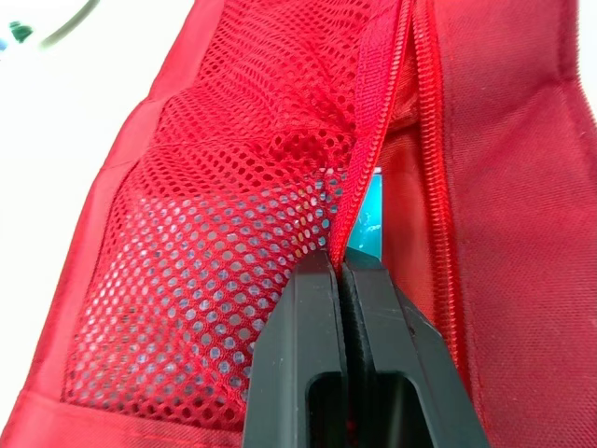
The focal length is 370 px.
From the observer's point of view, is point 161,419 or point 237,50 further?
point 237,50

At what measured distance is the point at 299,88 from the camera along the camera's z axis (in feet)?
0.39

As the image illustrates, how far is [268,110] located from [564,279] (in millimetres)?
97

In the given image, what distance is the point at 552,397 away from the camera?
0.08 meters

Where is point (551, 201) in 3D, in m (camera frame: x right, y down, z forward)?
(0.063, -0.006, 0.089)

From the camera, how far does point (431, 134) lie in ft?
0.35

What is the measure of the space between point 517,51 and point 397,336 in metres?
0.09

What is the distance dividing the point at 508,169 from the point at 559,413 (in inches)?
2.27

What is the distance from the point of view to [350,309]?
0.226 feet

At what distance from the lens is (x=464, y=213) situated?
0.10 m

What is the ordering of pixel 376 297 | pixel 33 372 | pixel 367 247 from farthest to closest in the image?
pixel 33 372 → pixel 367 247 → pixel 376 297

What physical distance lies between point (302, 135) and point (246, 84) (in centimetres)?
4.4

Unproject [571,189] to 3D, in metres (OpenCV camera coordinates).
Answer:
(0.067, -0.009, 0.088)

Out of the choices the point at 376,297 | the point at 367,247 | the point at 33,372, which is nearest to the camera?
the point at 376,297

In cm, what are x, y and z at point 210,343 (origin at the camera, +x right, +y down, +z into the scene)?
(-2.2, 2.9, 9.0)

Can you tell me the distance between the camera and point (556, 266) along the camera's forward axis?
8.4 cm

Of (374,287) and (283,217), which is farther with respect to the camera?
(283,217)

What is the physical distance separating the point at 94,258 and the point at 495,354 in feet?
0.47

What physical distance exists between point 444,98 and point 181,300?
0.304ft

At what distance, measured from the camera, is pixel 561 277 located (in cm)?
8.3

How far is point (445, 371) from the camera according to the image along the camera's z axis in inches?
2.27

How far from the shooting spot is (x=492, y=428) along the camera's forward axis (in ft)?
0.26

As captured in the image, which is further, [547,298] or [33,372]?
[33,372]
